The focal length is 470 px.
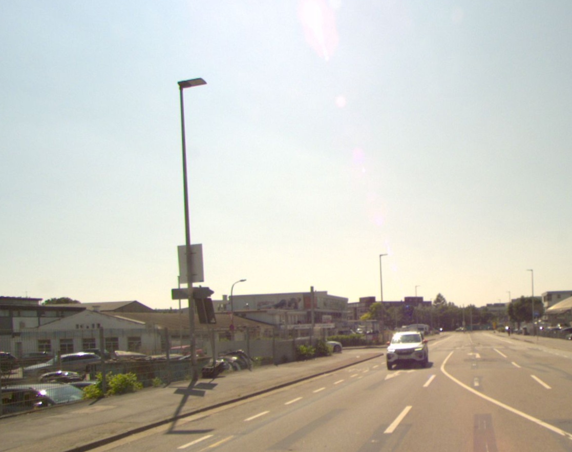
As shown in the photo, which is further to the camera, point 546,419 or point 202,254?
point 202,254

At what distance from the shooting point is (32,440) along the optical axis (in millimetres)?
8437

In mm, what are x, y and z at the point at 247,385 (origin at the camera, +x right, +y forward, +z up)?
(-1179, 14649, -4898)

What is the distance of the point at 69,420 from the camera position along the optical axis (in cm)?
1010

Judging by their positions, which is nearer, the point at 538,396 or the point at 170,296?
the point at 538,396

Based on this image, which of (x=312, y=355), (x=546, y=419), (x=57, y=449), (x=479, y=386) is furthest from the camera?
(x=312, y=355)

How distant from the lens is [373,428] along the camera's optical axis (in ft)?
23.8

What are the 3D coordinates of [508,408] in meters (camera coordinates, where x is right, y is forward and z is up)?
(4.20, 7.81, -3.39)

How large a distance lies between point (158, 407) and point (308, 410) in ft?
11.5

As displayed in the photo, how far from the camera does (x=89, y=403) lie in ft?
38.7

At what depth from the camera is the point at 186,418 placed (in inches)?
384

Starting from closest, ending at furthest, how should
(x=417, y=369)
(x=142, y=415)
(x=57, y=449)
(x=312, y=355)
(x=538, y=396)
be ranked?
(x=57, y=449) < (x=538, y=396) < (x=142, y=415) < (x=417, y=369) < (x=312, y=355)

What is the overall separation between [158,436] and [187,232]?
814 centimetres

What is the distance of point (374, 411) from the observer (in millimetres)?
8813

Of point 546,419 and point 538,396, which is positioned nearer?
point 546,419

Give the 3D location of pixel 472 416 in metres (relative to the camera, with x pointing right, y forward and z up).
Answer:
(3.25, 7.34, -3.30)

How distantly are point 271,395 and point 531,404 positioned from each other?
744cm

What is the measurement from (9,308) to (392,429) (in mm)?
79506

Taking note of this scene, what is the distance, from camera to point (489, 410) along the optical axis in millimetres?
7739

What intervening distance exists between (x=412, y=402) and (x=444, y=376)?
517 centimetres

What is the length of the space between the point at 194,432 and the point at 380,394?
4.59 m

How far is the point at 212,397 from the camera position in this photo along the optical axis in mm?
12392

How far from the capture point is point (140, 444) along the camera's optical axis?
26.7 feet
